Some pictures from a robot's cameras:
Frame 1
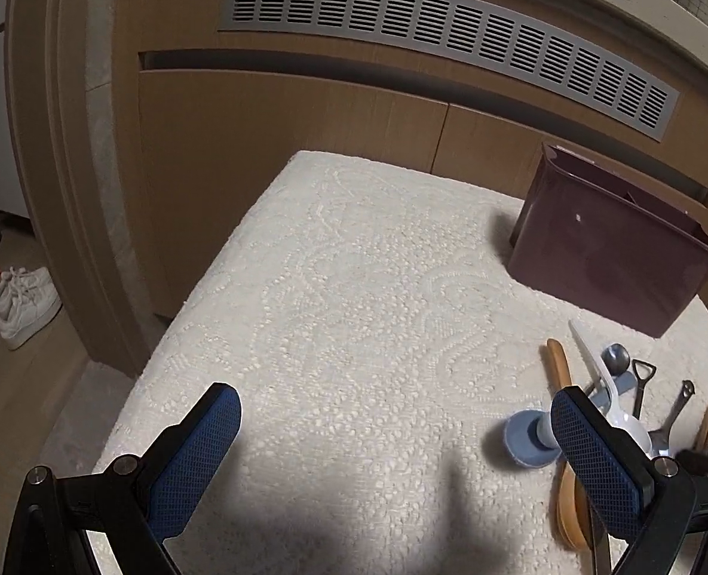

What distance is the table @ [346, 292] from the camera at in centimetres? 25.0
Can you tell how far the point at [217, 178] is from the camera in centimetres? 49.2
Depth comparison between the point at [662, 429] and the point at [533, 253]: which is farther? point at [533, 253]
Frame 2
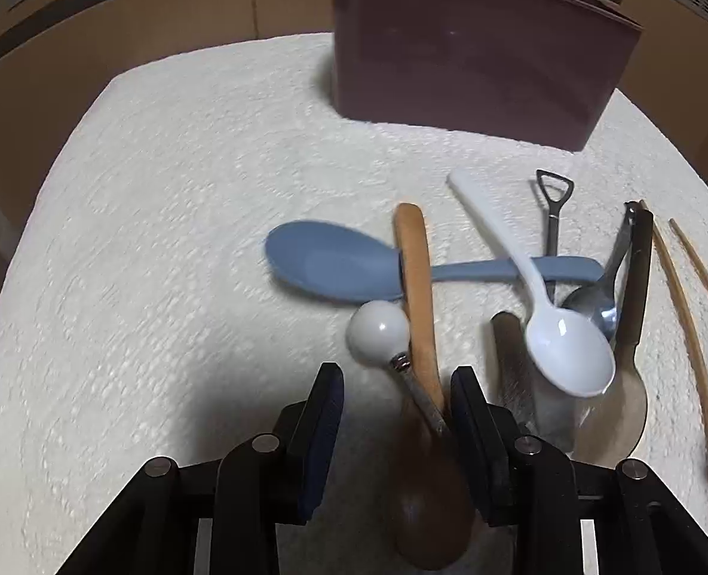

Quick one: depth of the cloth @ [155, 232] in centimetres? 16.5
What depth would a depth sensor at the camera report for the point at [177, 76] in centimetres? 26.4
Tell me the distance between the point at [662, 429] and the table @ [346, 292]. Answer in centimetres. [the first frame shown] 25.2
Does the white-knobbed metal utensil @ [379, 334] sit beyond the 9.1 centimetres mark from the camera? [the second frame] Yes
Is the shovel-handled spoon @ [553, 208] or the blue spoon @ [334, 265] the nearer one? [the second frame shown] blue spoon
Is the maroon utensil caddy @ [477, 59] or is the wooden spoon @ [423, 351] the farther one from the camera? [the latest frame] maroon utensil caddy
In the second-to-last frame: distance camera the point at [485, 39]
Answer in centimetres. 31.8
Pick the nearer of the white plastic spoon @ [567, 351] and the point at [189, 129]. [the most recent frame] white plastic spoon @ [567, 351]
